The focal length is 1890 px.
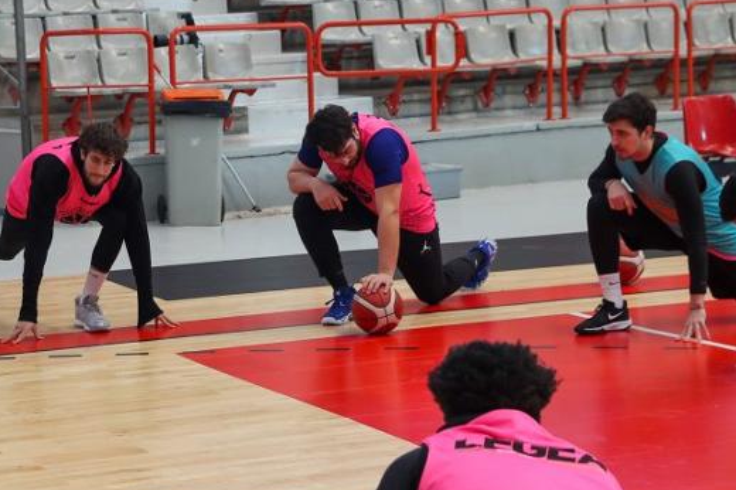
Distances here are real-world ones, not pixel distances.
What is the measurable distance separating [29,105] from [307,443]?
6.66m

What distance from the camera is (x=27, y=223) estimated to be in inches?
317

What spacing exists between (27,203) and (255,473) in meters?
2.65

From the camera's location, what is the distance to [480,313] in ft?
28.9

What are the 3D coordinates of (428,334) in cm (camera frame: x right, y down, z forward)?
(26, 39, 832)

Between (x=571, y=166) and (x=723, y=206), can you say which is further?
(x=571, y=166)

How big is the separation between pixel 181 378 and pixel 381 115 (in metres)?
6.91

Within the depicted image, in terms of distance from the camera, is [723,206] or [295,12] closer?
[723,206]

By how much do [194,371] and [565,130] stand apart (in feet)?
22.6

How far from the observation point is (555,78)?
49.9 ft

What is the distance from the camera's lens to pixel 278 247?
35.7ft

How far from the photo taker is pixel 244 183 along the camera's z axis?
40.9 feet

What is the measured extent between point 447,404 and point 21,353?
5078 millimetres

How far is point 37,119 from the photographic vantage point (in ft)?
41.7

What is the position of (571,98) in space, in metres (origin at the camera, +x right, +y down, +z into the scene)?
(1.59, -1.15, 15.11)

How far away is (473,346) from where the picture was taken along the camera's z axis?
3244 millimetres

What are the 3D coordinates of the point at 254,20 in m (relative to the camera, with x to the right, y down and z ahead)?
(-0.89, -1.76, 14.77)

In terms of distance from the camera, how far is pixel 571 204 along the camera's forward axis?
1260 cm

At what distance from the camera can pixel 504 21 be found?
49.5 feet

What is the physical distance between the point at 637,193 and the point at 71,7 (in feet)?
21.6
